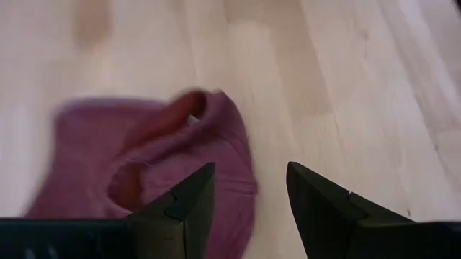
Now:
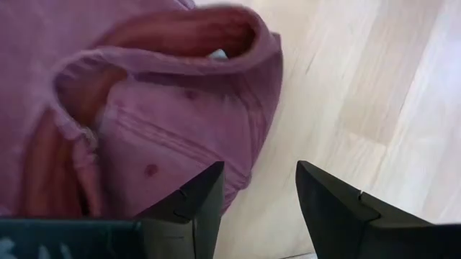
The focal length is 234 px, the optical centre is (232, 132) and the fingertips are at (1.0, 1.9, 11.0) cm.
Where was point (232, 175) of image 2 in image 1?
[242, 185]
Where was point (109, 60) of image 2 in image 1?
[133, 161]
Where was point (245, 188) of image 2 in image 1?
[257, 192]
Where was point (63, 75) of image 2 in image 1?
[111, 185]
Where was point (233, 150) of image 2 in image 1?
[235, 171]
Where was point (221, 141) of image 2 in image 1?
[224, 169]
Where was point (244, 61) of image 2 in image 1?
[207, 115]
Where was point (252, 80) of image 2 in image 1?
[220, 122]
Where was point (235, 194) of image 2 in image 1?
[254, 199]
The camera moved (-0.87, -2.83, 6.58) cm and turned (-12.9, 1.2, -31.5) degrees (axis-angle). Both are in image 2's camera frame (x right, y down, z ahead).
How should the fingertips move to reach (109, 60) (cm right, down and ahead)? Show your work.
Same point in image 1: (133, 161)
Lens distortion: small
Without the rotation = (133, 161) rotated by (12.9, -1.2, 31.5) degrees = (139, 51)
Parallax in x = 139 − 109 = 30 px
Pixels from centre = 139 − 232 = -93 px
Depth = (focal length × move right − pixels from centre × move ahead) / parallax = (234 × (-0.87) − (-93) × 6.58) / 30 = (-203.58 − (-611.94)) / 30 = 408.36 / 30 = 13.6 cm
Right of the camera ≈ -7.3 cm
Down from the camera ≈ -4.3 cm
Offset = (right, down, depth) − fingertips = (-7.3, -4.3, 13.6) − (1.0, 1.9, 11.0) = (-8.3, -6.2, 2.6) cm
Would the fingertips close on that exact spot? no
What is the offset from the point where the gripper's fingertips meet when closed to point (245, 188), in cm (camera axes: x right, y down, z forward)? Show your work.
Same point in image 1: (257, 192)
Lens distortion: small
Without the rotation = (257, 192) rotated by (12.9, -1.2, 31.5) degrees = (232, 143)
Parallax in y = 143 − 188 = -45 px
Pixels from centre = 143 − 132 = 11 px
Depth = (focal length × move down − pixels from centre × move ahead) / parallax = (234 × (-2.83) − 11 × 6.58) / (-45) = (-662.22 − 72.38) / (-45) = -734.6 / (-45) = 16.3 cm
Right of the camera = (x − centre x) × depth / focal length = (245 − 232) × 16.3 / 234 = 0.9 cm
Down from the camera = (y − centre y) × depth / focal length = (188 − 132) × 16.3 / 234 = 3.9 cm
Offset = (right, down, depth) − fingertips = (0.9, 3.9, 16.3) − (1.0, 1.9, 11.0) = (-0.1, 2.0, 5.3) cm
Would the fingertips close on that exact spot? no
